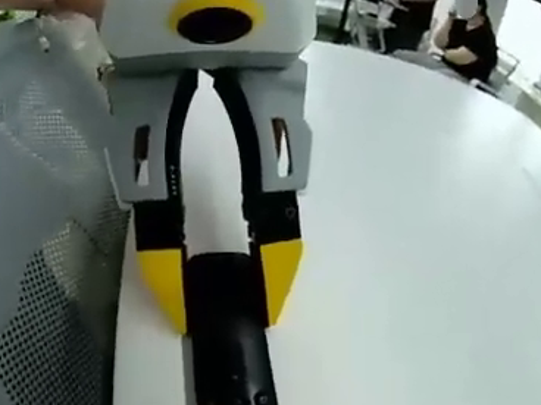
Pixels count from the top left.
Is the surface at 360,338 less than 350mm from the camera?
Yes.
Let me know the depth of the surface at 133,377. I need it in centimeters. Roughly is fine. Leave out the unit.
13
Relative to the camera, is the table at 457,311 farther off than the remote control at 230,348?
Yes.
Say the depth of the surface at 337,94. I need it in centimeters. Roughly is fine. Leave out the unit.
41
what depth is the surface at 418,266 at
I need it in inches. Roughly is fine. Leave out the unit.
8
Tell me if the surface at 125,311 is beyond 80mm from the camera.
Yes.
